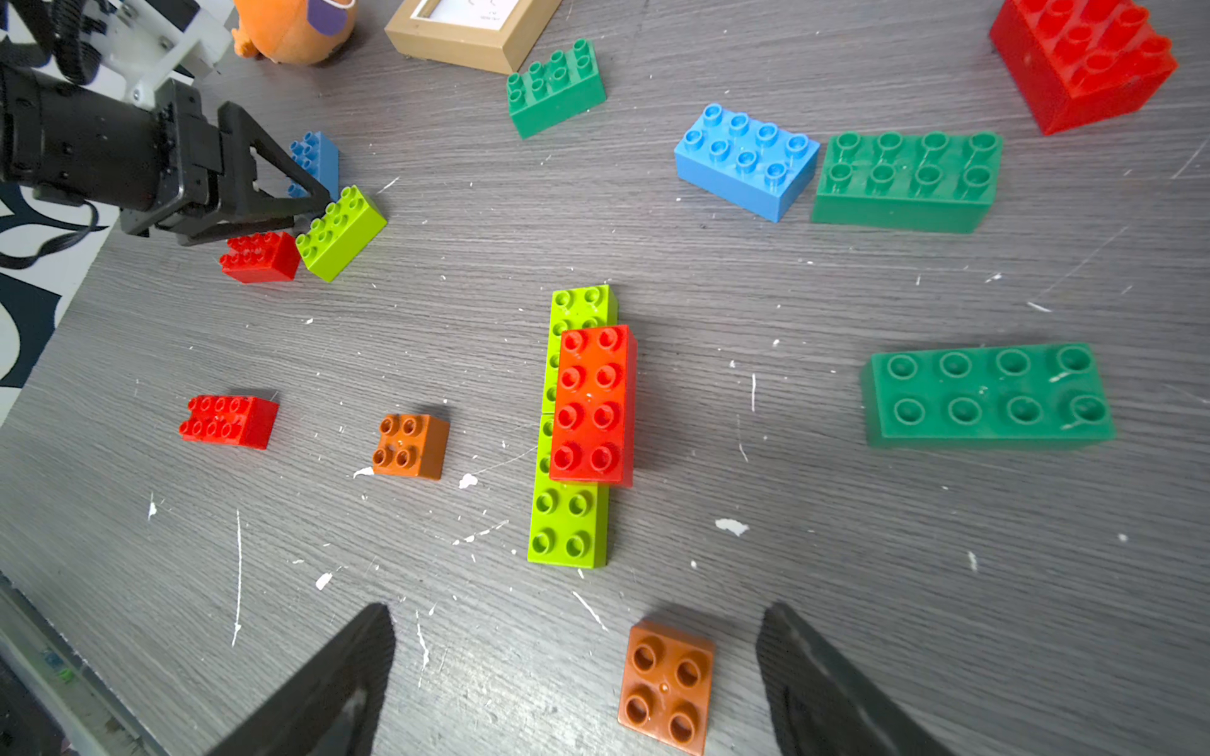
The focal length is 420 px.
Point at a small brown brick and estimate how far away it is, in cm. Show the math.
Pixel: (665, 684)
Endpoints: (623, 682), (710, 694)
Size in the image = √((710 - 623)² + (694 - 682)²) = 88 px
True size ≈ 3.2 cm
Distance = focal length · true size / size in the image = 420 · 3.2 / 88 = 15.3 cm
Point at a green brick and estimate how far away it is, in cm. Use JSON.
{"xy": [906, 183], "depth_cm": 18.0}
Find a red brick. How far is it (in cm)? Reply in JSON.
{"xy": [593, 405], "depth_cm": 18.1}
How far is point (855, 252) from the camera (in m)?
0.197
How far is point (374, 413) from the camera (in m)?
0.277
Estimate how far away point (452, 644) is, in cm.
21.1
